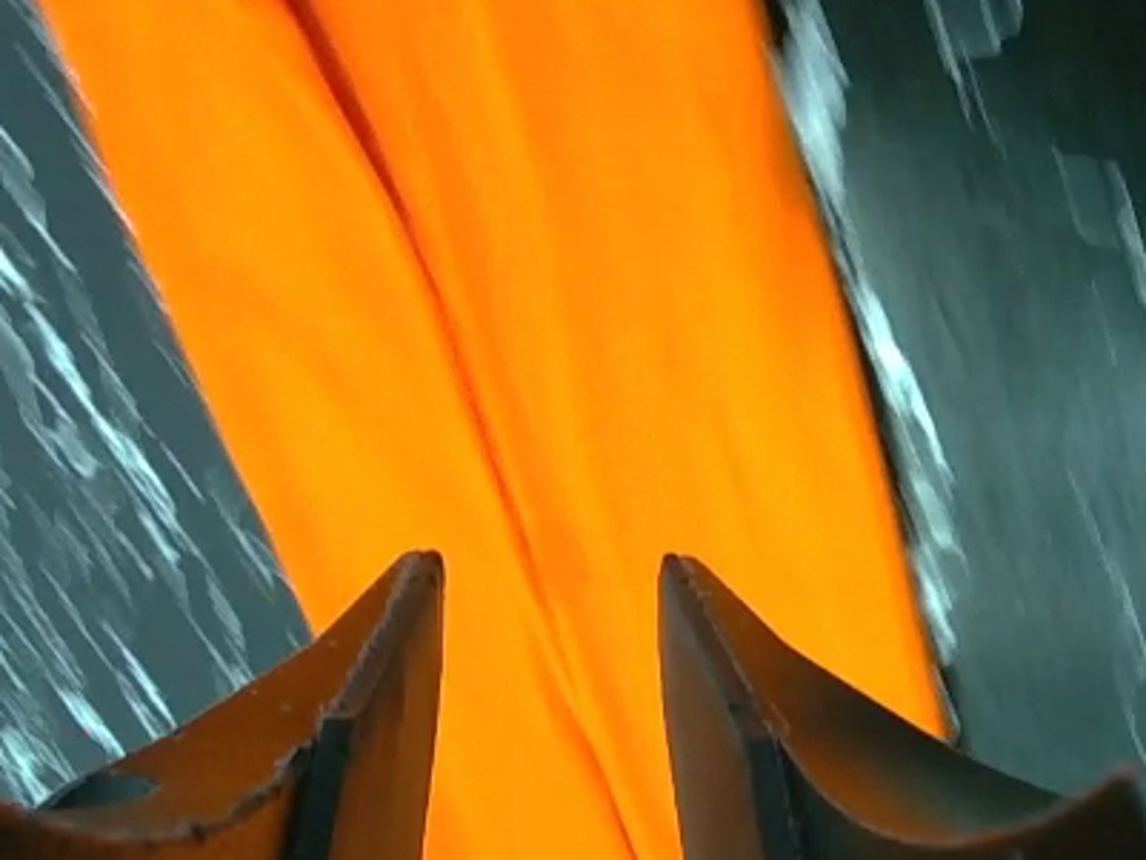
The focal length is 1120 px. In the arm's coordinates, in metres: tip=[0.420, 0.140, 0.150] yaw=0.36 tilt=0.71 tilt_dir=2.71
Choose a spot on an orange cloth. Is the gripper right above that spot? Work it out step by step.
Orange cloth: at (398, 4)
Going straight down, the gripper lands at: (862, 317)
Offset right in the picture ≈ -0.123 m
Offset up in the picture ≈ 0.068 m
Picture right, in the arm's axes = (cos(yaw), sin(yaw)) = (cos(0.36), sin(0.36)) = (0.936, 0.352)
Picture up, in the arm's axes = (-sin(yaw), cos(yaw)) = (-0.352, 0.936)
Move = offset right · picture right + offset up · picture up = -0.123 · (0.936, 0.352) + 0.068 · (-0.352, 0.936) = (-0.139, 0.020) m
Target = tip + move = (0.420, 0.140) + (-0.139, 0.020) = (0.281, 0.160) m
Length of the move = √((-0.139)² + 0.020²) = 0.140 m
Lined up (within 0.02 m)? 0.140 ≥ 0.02, so no
